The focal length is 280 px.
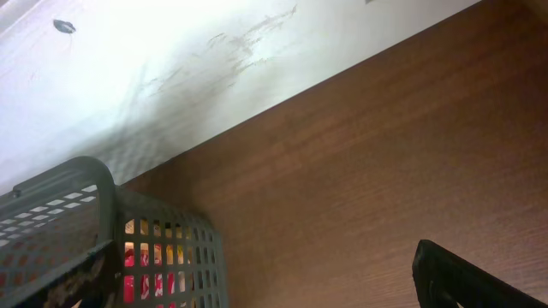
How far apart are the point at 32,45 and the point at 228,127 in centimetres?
33.8

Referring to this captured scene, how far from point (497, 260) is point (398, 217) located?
0.412 feet

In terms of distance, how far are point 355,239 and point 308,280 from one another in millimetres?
100

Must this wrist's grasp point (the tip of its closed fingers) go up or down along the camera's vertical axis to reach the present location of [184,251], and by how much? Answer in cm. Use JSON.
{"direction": "down", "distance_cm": 11.3}

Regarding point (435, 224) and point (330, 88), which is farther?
point (330, 88)

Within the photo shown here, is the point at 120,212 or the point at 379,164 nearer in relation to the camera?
the point at 120,212

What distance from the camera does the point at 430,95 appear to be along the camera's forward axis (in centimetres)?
45.8

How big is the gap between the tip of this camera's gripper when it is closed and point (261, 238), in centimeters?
42.1

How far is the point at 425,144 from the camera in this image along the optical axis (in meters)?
0.437

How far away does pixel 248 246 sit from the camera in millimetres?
502

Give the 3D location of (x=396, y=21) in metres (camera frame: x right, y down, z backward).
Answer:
(0.210, -0.219, -0.461)

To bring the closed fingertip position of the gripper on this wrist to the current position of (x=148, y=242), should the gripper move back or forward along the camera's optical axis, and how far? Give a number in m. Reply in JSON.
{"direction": "forward", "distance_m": 0.247}

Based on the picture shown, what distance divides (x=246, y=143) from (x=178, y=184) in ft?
0.597

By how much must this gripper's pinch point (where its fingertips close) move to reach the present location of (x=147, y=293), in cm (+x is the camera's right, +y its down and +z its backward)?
(-14.2, 12.6, -22.2)

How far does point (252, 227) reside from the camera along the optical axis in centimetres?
51.2

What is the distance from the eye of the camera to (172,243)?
394mm

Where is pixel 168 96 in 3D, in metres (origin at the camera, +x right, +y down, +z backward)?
(-0.173, -0.095, -0.464)

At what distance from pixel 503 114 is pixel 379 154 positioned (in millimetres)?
183

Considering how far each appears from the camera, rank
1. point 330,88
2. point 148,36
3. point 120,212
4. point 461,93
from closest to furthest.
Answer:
point 120,212 < point 148,36 < point 461,93 < point 330,88

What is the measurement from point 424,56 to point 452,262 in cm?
50.4

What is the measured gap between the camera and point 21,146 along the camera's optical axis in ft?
1.544

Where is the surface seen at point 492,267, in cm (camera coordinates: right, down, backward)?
(28.9, 15.0, -35.9)

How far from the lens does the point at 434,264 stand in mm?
80

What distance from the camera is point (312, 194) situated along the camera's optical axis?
48.6 centimetres

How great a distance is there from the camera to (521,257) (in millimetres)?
351

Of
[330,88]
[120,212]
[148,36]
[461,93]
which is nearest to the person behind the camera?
[120,212]

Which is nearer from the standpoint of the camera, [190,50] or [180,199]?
[190,50]
